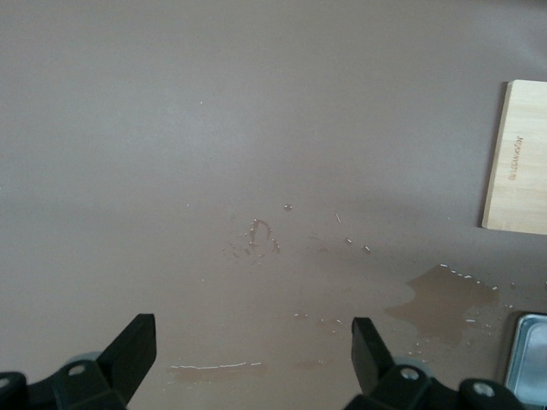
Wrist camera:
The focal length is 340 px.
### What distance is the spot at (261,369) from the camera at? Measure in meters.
0.618 m

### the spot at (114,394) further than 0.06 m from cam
Yes

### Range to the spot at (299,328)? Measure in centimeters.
60.4 cm

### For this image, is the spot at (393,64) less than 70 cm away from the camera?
Yes

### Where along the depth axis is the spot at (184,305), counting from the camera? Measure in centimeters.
61.1 cm

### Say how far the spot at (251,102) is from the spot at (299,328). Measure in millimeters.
406 mm

